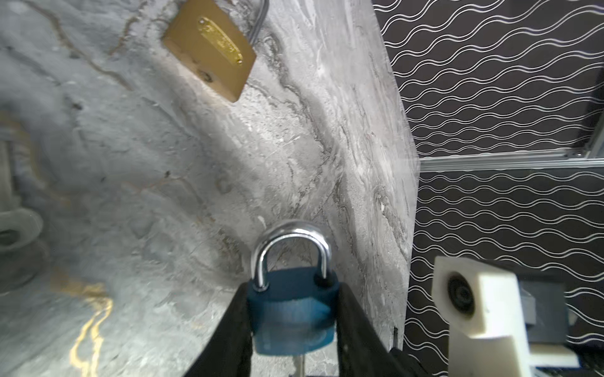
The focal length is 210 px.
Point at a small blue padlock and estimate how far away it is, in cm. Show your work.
Pixel: (292, 296)
Endpoints: (248, 287), (338, 287)
Size in pixels = 338 - 248 = 90 px
True size ≈ 3.7 cm
Depth = focal length · true size / size in pixels = 210 · 3.7 / 90 = 8.6 cm
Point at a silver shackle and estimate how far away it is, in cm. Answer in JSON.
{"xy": [292, 228], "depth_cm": 8.0}
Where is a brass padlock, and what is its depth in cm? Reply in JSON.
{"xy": [204, 38], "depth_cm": 14.1}
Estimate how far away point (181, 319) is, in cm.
14.1
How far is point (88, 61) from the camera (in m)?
0.11
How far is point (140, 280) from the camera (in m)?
0.12
